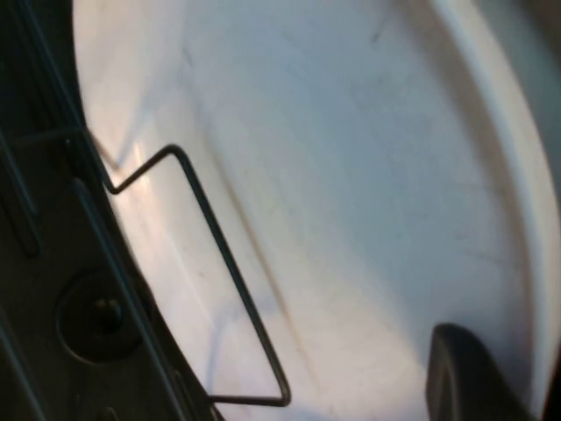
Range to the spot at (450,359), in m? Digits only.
0.096

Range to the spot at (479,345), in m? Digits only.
0.101

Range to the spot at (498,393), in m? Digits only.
0.085

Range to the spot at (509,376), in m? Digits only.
0.108

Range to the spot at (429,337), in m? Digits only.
0.128

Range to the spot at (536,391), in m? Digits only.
0.101

